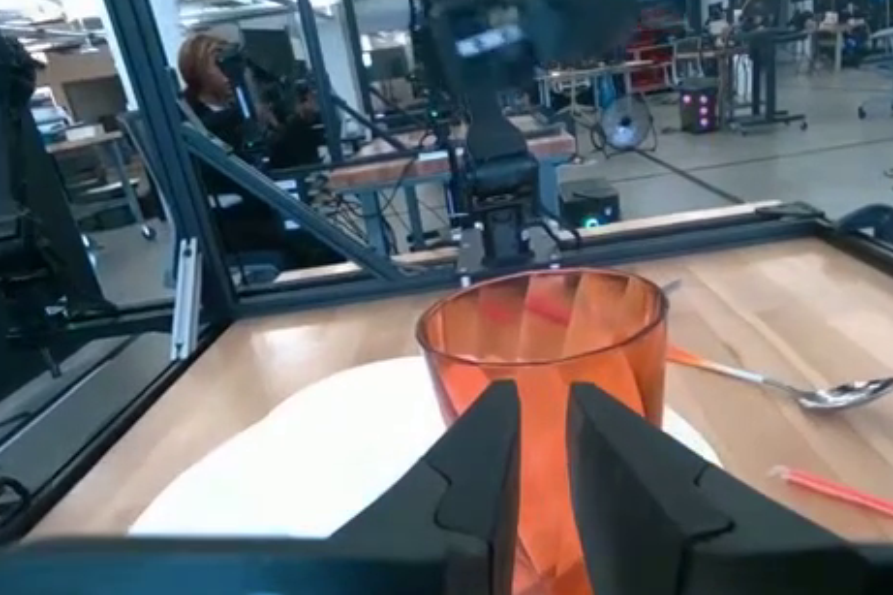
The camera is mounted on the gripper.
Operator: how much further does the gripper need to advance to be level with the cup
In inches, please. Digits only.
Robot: 4.2
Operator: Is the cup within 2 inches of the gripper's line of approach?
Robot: yes
